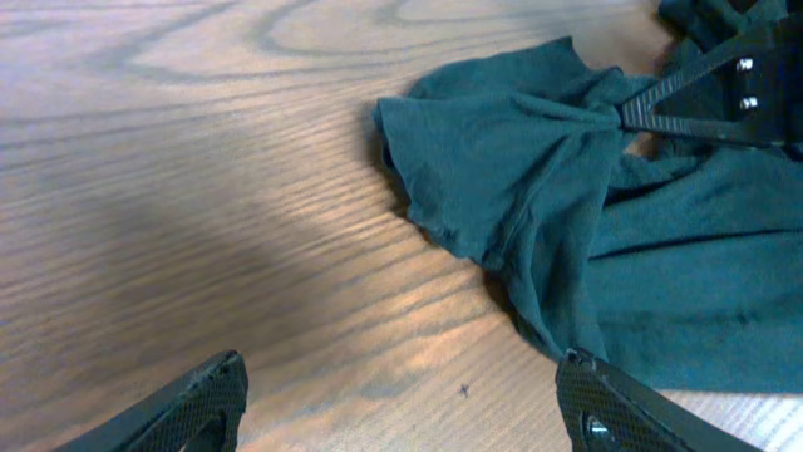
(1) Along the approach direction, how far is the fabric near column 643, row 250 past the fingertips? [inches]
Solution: 7.5
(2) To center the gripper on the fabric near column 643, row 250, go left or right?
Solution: right
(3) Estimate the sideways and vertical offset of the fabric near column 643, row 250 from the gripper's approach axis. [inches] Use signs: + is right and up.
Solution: 6.9, -3.0
